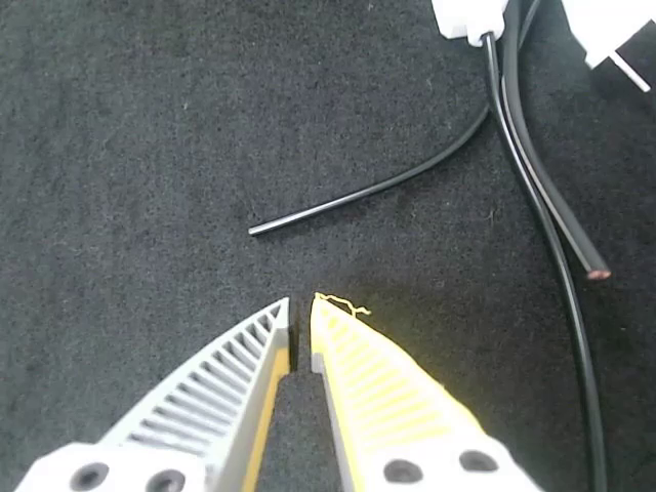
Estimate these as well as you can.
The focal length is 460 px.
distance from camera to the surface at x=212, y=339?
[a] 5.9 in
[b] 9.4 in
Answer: a
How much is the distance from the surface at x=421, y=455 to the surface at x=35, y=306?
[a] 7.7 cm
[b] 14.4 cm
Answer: b
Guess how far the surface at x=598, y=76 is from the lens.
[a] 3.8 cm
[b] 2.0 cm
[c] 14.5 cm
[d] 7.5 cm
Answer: c
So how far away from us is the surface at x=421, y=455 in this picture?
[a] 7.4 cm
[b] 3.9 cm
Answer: a
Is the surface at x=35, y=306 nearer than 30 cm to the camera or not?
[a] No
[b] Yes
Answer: b
